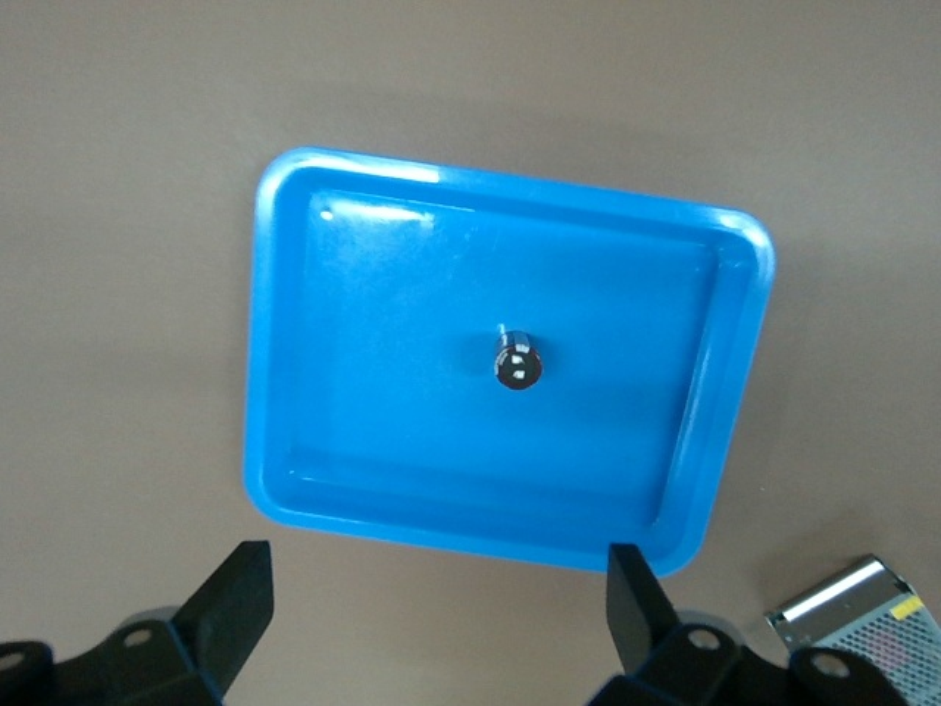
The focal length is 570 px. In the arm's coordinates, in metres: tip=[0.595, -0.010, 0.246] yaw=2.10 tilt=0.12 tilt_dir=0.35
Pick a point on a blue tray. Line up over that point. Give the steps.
Blue tray: pixel (397, 268)
Spot straight below the gripper: (468, 373)
Gap right in the image ≈ -0.046 m
Gap up in the image ≈ 0.076 m
Image right, in the arm's axes = (cos(yaw), sin(yaw)) = (cos(2.10), sin(2.10)) = (-0.505, 0.863)
Image up, in the arm's axes = (-sin(yaw), cos(yaw)) = (-0.863, -0.505)
Move = gap right × image right + gap up × image up = -0.046 × (-0.505, 0.863) + 0.076 × (-0.863, -0.505) = (-0.042, -0.078) m
New position = tip + move = (0.595, -0.010) + (-0.042, -0.078) = (0.553, -0.088) m
Length of the move = √((-0.042)² + (-0.078)²) = 0.089 m
Lined up to begin with (within 0.02 m)? 0.089 ≥ 0.02, so no
